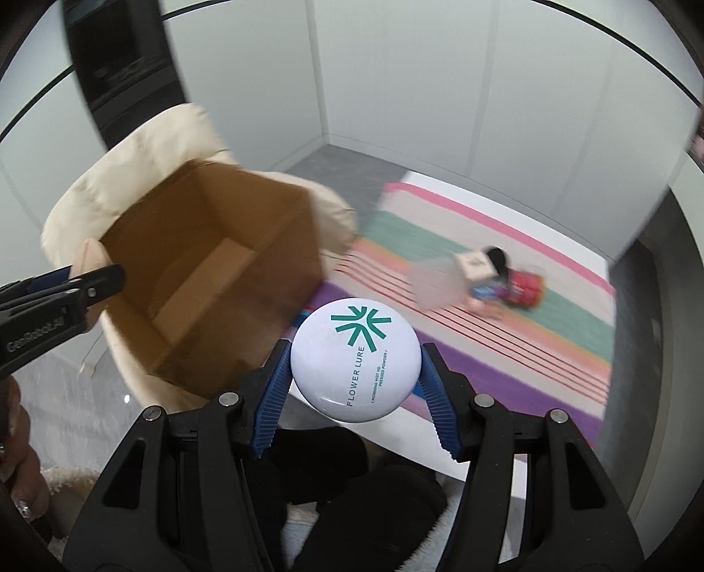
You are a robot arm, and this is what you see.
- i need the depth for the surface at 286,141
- Looks like 131.1 cm.
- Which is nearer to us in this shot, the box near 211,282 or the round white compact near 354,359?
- The closer one is the round white compact.
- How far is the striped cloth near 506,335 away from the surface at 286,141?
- Roughly 139.1 cm in a straight line.
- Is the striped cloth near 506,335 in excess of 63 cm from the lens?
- No
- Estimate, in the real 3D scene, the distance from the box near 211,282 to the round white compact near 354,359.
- Approximately 49.1 cm.
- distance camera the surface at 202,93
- 77.5 cm or so.
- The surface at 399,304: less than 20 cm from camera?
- No
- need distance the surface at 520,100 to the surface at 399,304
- Around 99.3 cm, point to point.
